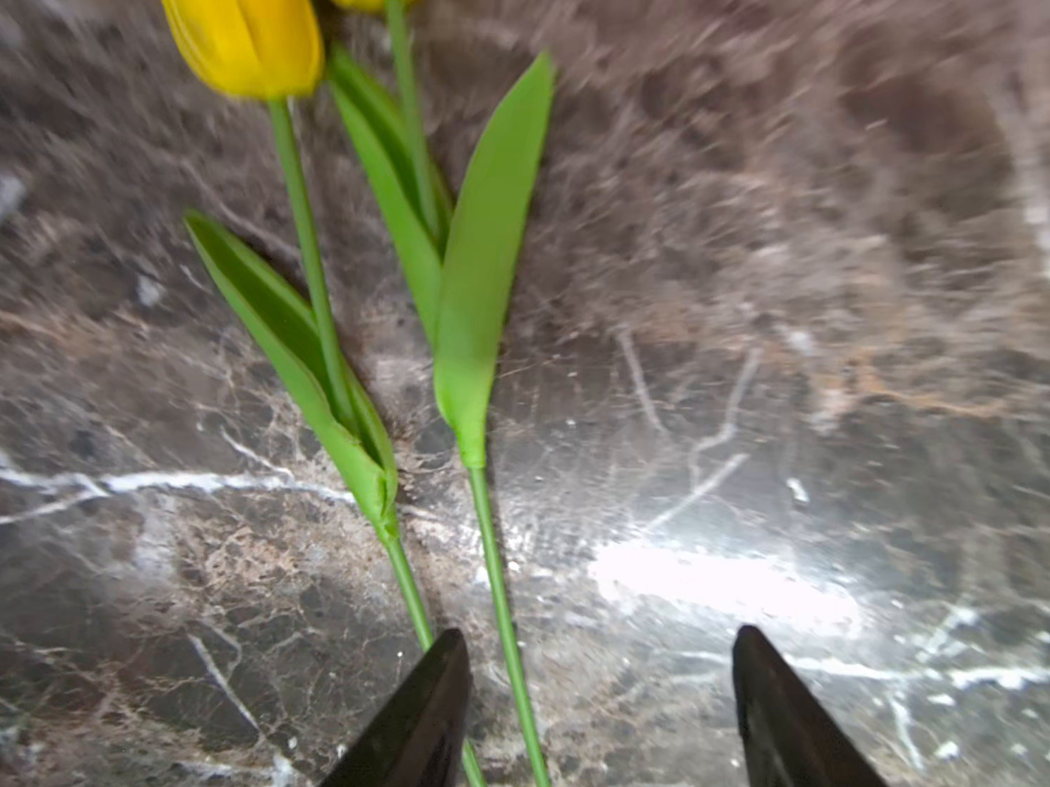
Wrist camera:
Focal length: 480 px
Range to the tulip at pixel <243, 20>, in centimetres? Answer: 11.0 cm
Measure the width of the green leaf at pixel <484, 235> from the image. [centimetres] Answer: 1.9 cm
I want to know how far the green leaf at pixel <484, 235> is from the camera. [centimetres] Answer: 13.4 cm
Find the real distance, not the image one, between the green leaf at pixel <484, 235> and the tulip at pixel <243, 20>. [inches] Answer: 2.7 in
